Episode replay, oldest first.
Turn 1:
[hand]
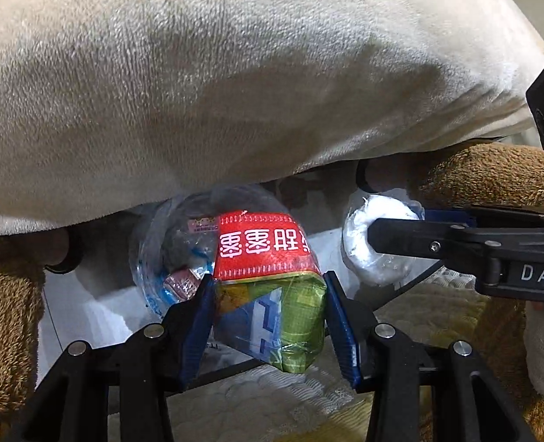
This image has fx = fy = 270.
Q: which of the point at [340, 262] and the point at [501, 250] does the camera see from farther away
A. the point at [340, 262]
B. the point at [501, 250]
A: A.
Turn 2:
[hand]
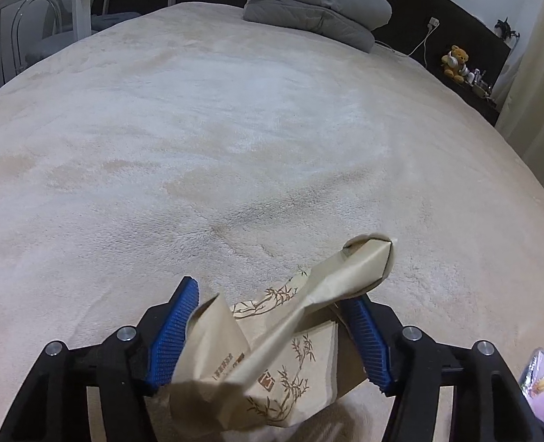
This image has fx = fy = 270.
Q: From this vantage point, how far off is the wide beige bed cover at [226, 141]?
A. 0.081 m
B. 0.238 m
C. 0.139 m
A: B.
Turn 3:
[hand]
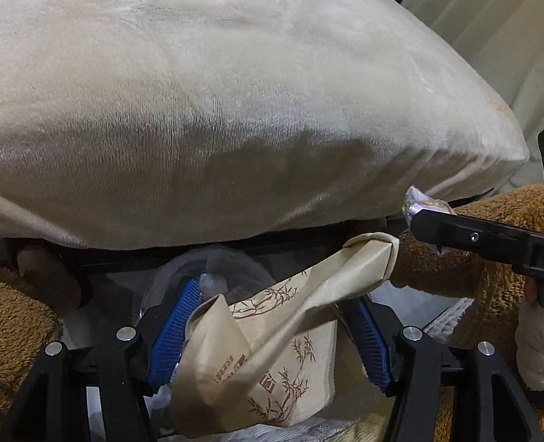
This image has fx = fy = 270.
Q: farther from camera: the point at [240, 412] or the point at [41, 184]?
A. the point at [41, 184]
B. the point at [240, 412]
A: A.
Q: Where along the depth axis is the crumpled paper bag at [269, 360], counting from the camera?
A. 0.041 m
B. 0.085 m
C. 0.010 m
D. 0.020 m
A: B.
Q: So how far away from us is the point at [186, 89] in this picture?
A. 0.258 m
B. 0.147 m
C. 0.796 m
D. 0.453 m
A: B.
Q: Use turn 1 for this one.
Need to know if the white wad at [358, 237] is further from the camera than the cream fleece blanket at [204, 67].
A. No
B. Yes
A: B.
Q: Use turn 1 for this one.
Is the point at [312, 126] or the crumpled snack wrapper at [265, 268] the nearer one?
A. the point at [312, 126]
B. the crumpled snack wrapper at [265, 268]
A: B.
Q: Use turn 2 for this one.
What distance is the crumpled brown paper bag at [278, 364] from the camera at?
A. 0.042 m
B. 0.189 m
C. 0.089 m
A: C.
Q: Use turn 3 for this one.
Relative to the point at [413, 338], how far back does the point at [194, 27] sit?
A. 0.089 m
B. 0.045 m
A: A.
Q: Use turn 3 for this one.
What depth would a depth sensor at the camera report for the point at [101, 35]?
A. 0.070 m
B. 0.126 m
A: B.
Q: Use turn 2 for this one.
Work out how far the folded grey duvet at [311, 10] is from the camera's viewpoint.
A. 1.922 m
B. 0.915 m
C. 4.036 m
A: B.
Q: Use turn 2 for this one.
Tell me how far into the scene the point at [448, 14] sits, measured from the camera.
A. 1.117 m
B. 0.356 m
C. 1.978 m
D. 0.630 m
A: A.
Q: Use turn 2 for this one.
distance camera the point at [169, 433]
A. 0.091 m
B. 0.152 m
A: A.
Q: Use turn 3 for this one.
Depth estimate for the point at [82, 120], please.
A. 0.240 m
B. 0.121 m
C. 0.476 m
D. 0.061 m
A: B.
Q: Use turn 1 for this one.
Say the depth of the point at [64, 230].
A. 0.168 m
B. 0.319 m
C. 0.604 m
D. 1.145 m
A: B.
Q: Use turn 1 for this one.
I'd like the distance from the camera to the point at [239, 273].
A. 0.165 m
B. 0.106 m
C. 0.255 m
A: B.
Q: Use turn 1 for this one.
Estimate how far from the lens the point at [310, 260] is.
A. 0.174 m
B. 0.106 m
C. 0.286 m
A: B.
